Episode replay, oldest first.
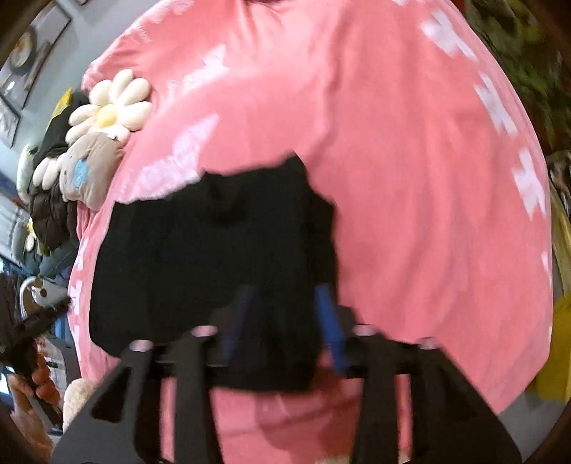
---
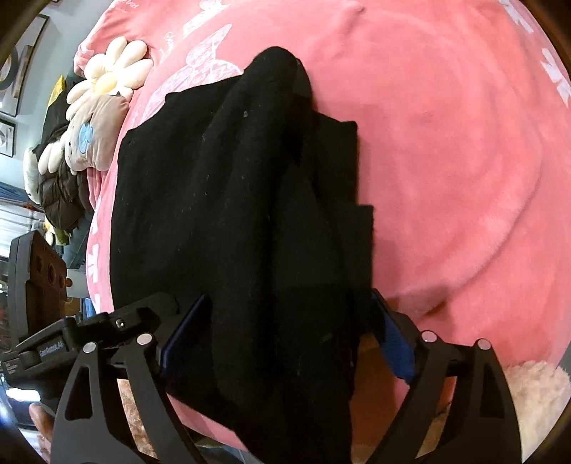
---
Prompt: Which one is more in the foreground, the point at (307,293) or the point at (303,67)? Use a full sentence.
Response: Of the point at (307,293) and the point at (303,67), the one in front from the camera's view is the point at (307,293).

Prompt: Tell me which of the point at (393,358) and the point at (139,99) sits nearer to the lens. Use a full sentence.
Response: Looking at the point at (393,358) and the point at (139,99), the camera sits closer to the point at (393,358).

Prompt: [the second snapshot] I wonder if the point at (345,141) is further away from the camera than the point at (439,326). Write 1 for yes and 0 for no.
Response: 1

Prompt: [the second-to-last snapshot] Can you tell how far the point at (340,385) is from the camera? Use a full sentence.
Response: The point at (340,385) sits 146 mm from the camera.

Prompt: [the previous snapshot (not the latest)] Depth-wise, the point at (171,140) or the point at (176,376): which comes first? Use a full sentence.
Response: In the depth comparison of the point at (171,140) and the point at (176,376), the closer one is the point at (176,376).

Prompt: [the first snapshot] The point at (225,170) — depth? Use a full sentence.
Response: From where the picture was taken, the point at (225,170) is about 280 mm away.

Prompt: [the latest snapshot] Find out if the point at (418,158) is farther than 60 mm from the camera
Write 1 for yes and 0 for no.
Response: 1

